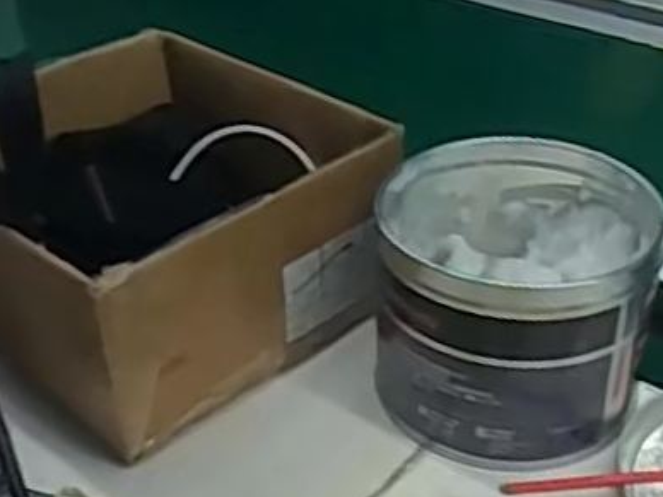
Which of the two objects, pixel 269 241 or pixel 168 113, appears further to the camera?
pixel 168 113

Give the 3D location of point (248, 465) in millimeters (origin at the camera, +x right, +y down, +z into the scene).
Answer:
(-38, 99, 476)

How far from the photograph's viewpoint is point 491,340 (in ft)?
1.456

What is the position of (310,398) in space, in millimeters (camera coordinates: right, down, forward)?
(-10, 74, 510)

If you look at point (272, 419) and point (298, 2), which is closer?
point (272, 419)

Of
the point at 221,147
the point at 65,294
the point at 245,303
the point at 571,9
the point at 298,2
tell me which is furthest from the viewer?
the point at 298,2

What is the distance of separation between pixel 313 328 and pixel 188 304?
90mm

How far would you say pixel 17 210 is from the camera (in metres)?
0.462

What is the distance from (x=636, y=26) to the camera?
94.3cm

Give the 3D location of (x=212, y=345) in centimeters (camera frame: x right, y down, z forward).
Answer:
(-5.5, 4.5, 48.0)

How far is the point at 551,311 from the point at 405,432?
0.098 metres

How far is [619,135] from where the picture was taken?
1000 mm

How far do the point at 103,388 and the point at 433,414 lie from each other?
0.487ft

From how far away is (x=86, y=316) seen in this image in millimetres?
439

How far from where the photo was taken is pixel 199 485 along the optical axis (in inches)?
18.39

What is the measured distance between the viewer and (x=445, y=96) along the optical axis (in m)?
1.031

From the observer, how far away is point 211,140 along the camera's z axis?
582 millimetres

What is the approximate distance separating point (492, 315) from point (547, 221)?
109mm

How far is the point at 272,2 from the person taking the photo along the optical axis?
1.199 m

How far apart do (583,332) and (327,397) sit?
0.446 feet

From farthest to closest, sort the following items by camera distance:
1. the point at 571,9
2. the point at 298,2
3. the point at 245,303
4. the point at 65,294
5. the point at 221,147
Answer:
the point at 298,2, the point at 571,9, the point at 221,147, the point at 245,303, the point at 65,294

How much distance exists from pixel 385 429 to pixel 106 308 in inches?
5.86

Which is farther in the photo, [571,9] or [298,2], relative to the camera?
[298,2]
